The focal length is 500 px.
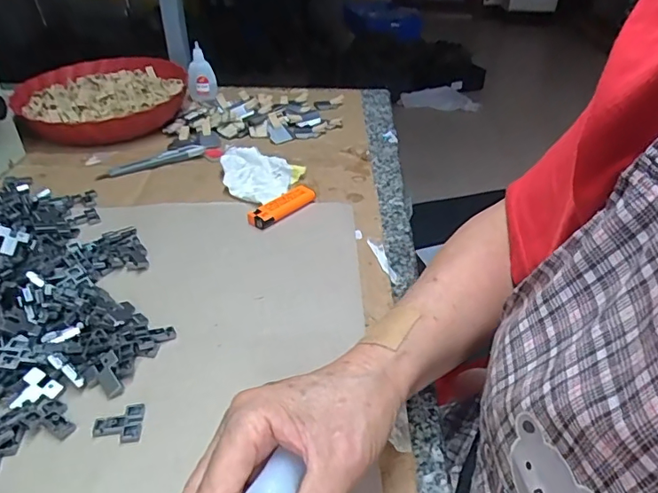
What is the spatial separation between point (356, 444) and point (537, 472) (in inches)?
3.03

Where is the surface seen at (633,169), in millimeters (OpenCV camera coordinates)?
(130, -33, 215)

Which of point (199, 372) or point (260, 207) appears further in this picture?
point (260, 207)

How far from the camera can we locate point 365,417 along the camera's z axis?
0.241 meters

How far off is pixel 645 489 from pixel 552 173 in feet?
0.693

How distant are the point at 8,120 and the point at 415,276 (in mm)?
528

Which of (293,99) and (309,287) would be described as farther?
(293,99)

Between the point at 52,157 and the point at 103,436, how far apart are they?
1.479 feet

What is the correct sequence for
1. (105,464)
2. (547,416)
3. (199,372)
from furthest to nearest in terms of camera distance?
(199,372), (105,464), (547,416)

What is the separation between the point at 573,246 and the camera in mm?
246

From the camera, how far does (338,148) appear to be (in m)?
0.684

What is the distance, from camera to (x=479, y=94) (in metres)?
2.621

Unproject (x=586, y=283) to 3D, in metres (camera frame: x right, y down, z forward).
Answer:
(0.115, 0.016, 0.223)

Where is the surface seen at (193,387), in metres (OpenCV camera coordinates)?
(-0.098, 0.103, 0.365)

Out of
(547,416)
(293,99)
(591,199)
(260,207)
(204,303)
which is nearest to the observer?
(547,416)

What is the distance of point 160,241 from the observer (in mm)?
497

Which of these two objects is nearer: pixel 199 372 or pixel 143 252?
pixel 199 372

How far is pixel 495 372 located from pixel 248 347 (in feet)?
0.669

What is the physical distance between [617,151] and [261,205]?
0.361 m

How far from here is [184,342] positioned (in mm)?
397

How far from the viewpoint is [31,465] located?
12.24 inches

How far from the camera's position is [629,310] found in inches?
7.55

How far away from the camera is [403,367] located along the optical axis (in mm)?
277
